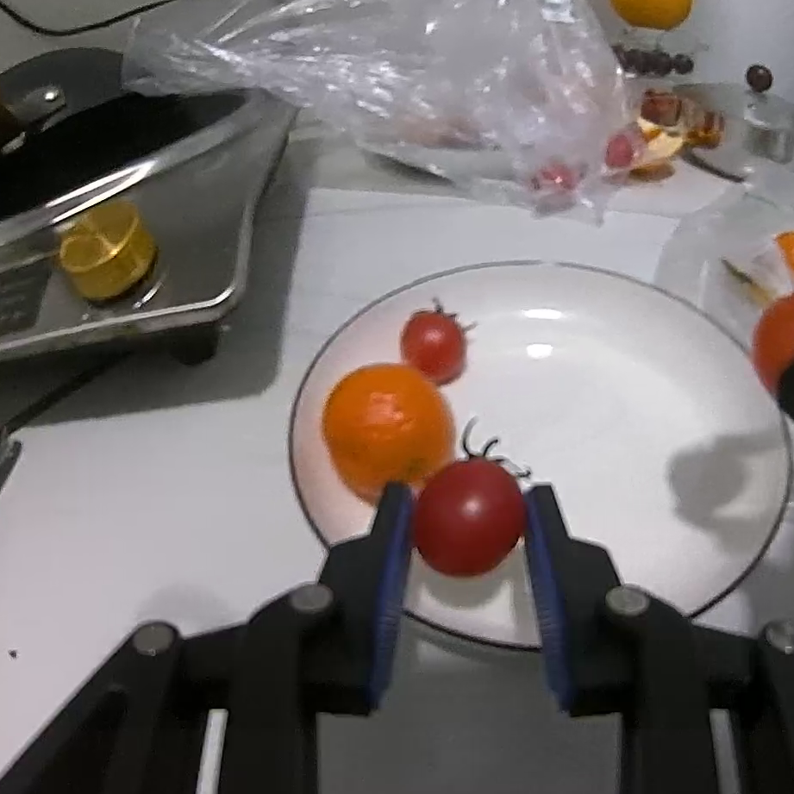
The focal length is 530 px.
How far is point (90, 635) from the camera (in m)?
0.137
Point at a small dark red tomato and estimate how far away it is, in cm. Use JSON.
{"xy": [469, 530], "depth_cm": 11.0}
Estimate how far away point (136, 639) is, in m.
0.062
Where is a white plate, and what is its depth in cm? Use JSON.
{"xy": [641, 416], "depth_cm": 20.6}
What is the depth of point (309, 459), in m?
0.165
